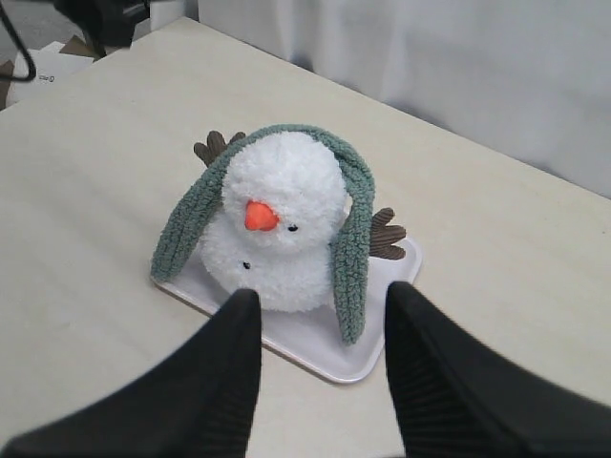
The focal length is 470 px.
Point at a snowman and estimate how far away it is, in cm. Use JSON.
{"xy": [265, 221], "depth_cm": 33.6}
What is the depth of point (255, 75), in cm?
75.8
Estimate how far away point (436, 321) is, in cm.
9.5
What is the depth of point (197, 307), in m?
0.486
